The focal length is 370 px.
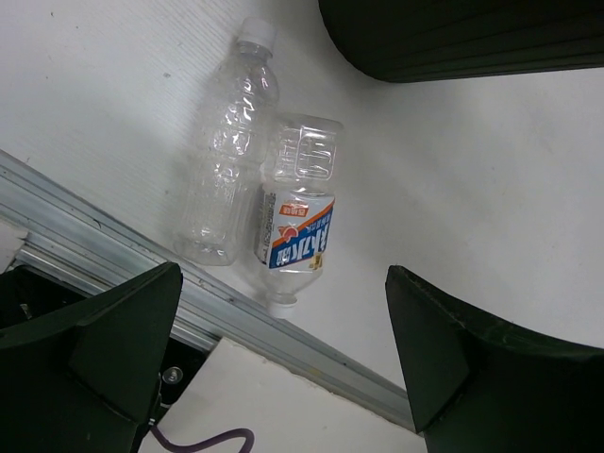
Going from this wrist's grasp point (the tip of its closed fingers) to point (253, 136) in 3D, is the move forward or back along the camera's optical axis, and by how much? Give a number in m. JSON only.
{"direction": "forward", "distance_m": 0.163}

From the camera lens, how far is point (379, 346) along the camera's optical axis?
0.481m

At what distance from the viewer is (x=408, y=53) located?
10.67 inches

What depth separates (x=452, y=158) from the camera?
1.464 feet

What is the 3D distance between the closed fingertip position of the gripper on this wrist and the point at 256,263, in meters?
0.249

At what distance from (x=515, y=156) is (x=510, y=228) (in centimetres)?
9.9

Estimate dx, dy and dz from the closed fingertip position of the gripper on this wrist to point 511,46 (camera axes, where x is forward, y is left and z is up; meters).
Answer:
(0.045, -0.120, 0.114)

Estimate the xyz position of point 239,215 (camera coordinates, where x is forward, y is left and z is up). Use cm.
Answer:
(33.3, 5.0, 1.3)

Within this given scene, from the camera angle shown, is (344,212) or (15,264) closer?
(15,264)

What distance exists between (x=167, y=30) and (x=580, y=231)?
62.0 centimetres

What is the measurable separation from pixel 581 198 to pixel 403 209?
311 millimetres

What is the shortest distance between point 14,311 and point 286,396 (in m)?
0.296

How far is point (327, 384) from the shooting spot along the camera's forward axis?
1.532 ft

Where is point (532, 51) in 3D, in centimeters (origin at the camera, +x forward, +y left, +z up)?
(18.7, -12.1, 9.1)

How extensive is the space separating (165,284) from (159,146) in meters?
0.237

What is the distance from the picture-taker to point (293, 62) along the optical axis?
0.358 metres

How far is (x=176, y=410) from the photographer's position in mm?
402

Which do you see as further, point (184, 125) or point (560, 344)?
point (184, 125)

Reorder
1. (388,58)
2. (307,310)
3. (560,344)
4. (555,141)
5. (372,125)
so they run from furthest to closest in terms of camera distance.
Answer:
(555,141) → (307,310) → (372,125) → (388,58) → (560,344)

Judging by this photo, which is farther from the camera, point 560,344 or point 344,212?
point 344,212

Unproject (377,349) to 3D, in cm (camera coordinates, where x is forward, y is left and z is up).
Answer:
(48.0, -10.7, -15.5)

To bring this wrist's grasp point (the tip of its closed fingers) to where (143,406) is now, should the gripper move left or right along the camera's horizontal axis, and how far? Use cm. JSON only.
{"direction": "left", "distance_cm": 4.3}

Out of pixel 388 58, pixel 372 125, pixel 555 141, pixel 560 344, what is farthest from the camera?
pixel 555 141

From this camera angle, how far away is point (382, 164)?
1.367 ft

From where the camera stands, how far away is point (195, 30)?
0.324m

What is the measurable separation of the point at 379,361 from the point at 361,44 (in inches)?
14.89

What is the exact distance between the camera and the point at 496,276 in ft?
1.706
